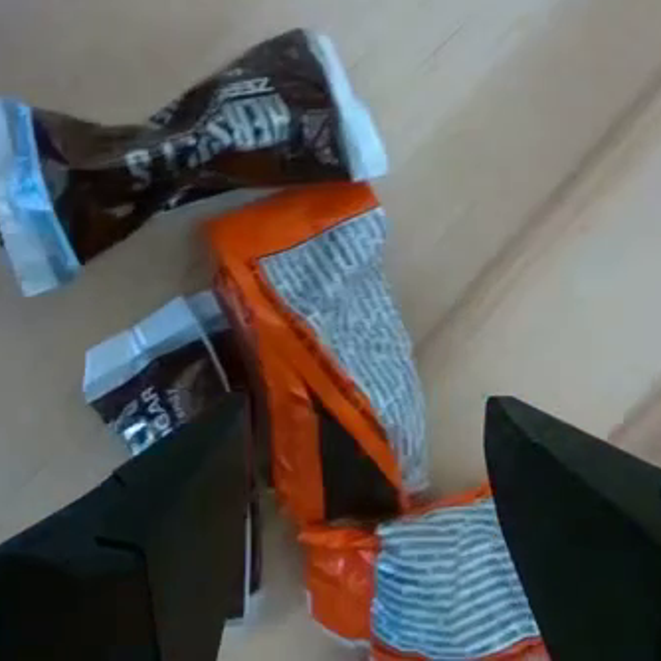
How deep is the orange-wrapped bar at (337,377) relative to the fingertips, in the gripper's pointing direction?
11 mm
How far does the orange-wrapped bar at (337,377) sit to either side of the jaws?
6 mm to the left
